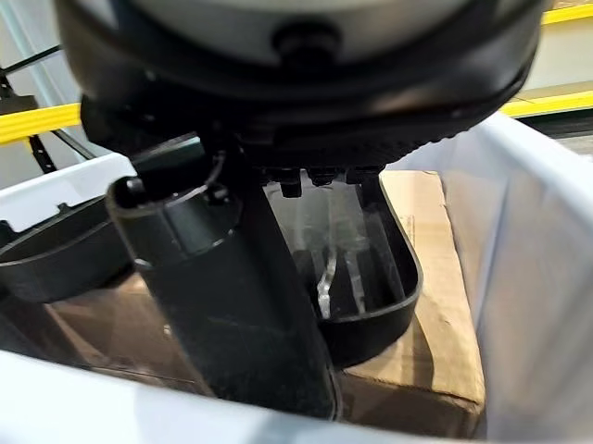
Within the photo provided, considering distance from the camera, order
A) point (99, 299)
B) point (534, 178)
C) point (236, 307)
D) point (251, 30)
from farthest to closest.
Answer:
point (99, 299), point (534, 178), point (236, 307), point (251, 30)

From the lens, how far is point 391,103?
0.170ft

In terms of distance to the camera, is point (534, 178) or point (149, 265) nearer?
point (149, 265)

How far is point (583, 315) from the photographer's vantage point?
8.9 centimetres

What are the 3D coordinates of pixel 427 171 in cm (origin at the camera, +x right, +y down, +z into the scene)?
(15.9, -6.8, 33.4)

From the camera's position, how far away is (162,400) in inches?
2.54

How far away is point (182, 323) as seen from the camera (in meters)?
0.07

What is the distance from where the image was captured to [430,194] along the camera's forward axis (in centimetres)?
29.1

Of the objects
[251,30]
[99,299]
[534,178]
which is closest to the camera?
[251,30]

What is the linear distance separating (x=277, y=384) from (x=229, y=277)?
1.67 inches

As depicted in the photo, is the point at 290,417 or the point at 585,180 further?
the point at 585,180

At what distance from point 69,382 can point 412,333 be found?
0.514ft

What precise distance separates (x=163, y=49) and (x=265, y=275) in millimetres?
53

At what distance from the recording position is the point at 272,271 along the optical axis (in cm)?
7.7

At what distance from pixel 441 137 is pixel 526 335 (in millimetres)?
112

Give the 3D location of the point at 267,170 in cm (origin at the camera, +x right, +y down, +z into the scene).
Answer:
(-0.7, -1.6, 7.6)

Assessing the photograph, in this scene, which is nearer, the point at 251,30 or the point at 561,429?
the point at 251,30

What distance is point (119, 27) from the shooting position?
43mm

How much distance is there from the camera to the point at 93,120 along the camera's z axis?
0.06 metres

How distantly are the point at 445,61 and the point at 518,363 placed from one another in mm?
140

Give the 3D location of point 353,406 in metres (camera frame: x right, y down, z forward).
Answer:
(0.033, 0.098, 0.153)

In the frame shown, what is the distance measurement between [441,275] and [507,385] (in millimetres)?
76

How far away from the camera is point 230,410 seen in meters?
0.06
